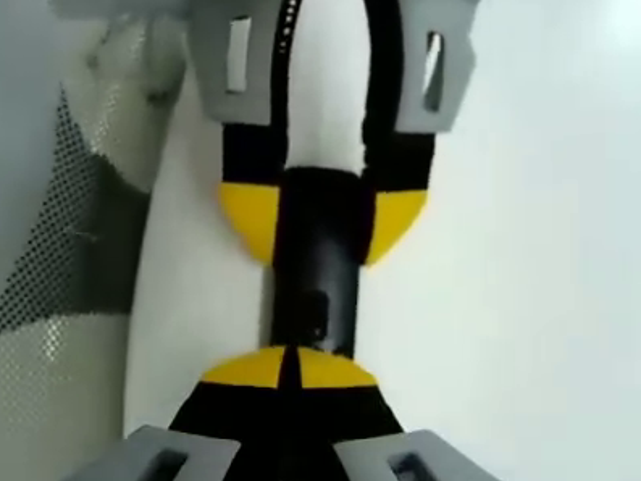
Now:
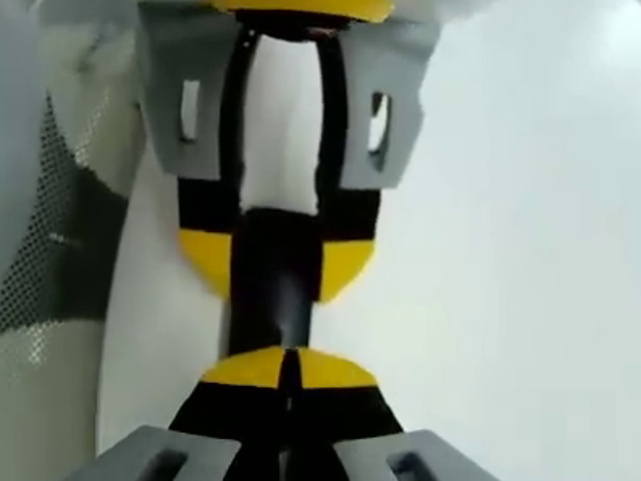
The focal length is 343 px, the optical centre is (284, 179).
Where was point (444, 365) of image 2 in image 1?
[487, 336]
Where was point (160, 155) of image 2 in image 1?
[205, 100]
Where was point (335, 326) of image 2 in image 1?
[377, 298]
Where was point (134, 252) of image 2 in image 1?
[166, 225]
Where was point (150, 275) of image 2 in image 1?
[184, 249]
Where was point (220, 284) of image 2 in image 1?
[262, 249]
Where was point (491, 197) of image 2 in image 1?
[523, 165]
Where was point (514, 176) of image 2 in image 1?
[542, 146]
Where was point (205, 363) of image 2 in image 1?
[245, 342]
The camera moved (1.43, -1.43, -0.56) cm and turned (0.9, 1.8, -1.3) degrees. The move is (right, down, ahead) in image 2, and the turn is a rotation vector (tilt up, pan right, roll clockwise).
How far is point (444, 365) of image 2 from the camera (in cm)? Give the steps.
In image 1: (487, 336)
Lens distortion: too large to triangulate
Depth ≈ 15.8 cm
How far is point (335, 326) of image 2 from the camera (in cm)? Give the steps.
In image 1: (377, 298)
Lens distortion: too large to triangulate
Depth ≈ 16.3 cm
